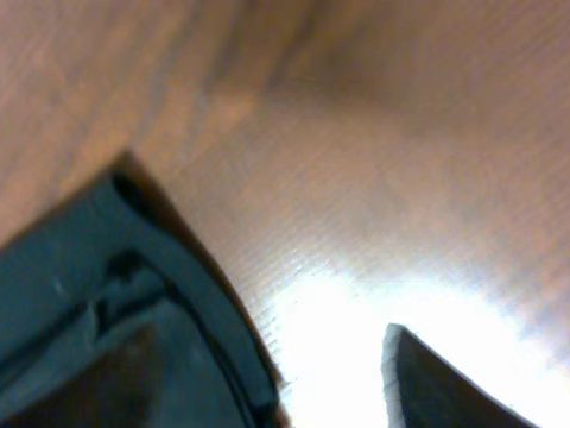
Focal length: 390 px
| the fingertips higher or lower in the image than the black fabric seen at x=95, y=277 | lower |
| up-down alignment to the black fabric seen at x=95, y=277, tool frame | down by 4.3 centimeters |
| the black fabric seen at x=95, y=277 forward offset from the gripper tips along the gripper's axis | 9.6 centimeters |
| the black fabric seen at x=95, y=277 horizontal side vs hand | left |
